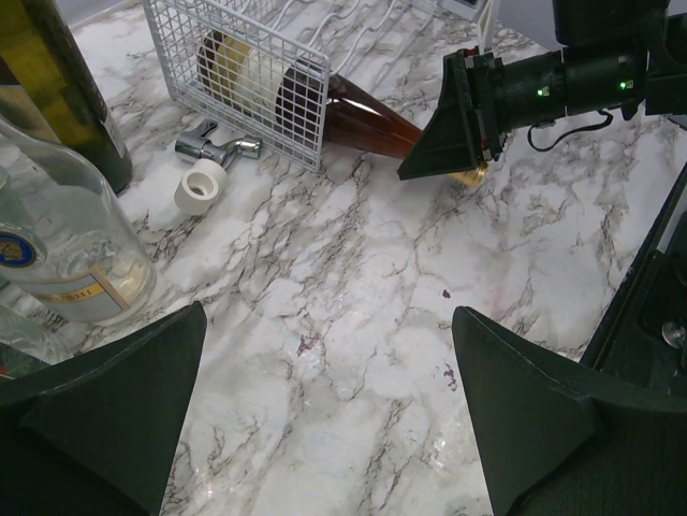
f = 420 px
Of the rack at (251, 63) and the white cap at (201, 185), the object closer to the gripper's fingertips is the white cap.
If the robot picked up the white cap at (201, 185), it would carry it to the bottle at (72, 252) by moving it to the left in the frame.
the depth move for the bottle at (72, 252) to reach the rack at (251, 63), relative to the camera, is farther
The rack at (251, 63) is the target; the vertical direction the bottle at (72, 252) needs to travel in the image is up.
